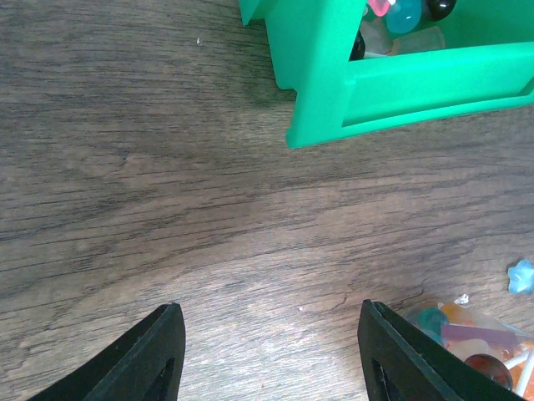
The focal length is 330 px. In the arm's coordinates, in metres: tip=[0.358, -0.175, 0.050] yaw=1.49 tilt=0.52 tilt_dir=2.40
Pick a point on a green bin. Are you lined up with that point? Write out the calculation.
Green bin: pixel (482, 73)
Spot straight below the gripper: (239, 285)
Offset right in the image ≈ 0.081 m
Offset up in the image ≈ 0.080 m
Image right, in the arm's axes = (cos(yaw), sin(yaw)) = (cos(1.49), sin(1.49)) = (0.081, 0.997)
Image up, in the arm's axes = (-sin(yaw), cos(yaw)) = (-0.997, 0.081)
Move = offset right × image right + offset up × image up = 0.081 × (0.081, 0.997) + 0.080 × (-0.997, 0.081) = (-0.073, 0.087) m
Goal = tip + move = (0.358, -0.175) + (-0.073, 0.087) = (0.285, -0.088) m
Length of the move = √((-0.073)² + 0.087²) = 0.114 m
Lined up (within 0.02 m)? 0.114 ≥ 0.02, so no
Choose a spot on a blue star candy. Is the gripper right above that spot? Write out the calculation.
Blue star candy: pixel (521, 273)
Spot straight below the gripper: (239, 285)
Offset right in the image ≈ 0.167 m
Offset up in the image ≈ -0.011 m (measured in the arm's xy plane; from this camera angle, the point appears above the landing spot)
Image right, in the arm's axes = (cos(yaw), sin(yaw)) = (cos(1.49), sin(1.49)) = (0.081, 0.997)
Image up, in the arm's axes = (-sin(yaw), cos(yaw)) = (-0.997, 0.081)
Move = offset right × image right + offset up × image up = 0.167 × (0.081, 0.997) + (-0.011) × (-0.997, 0.081) = (0.024, 0.166) m
Goal = tip + move = (0.358, -0.175) + (0.024, 0.166) = (0.382, -0.009) m
Length of the move = √(0.024² + 0.166²) = 0.168 m
Lined up (within 0.02 m)? 0.168 ≥ 0.02, so no
